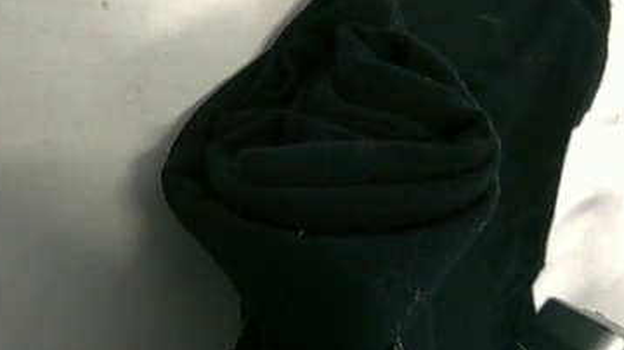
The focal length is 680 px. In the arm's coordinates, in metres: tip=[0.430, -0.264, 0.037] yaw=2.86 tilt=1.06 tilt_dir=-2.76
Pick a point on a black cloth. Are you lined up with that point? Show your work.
Black cloth: pixel (368, 175)
Going straight down, the gripper lands at: (254, 291)
Gap right in the image ≈ -0.006 m (measured parallel to the ground, though from here the point appears right of the landing spot)
Gap up in the image ≈ 0.034 m
Image right, in the arm's axes = (cos(yaw), sin(yaw)) = (cos(2.86), sin(2.86)) = (-0.961, 0.278)
Image up, in the arm's axes = (-sin(yaw), cos(yaw)) = (-0.278, -0.961)
Move = gap right * image right + gap up * image up = -0.006 * (-0.961, 0.278) + 0.034 * (-0.278, -0.961) = (-0.004, -0.034) m
Target = tip + move = (0.430, -0.264) + (-0.004, -0.034) = (0.426, -0.298) m
Distance to move = sqrt((-0.004)^2 + (-0.034)^2) = 0.034 m
Lined up (within 0.02 m)? 0.034 >= 0.02, so no
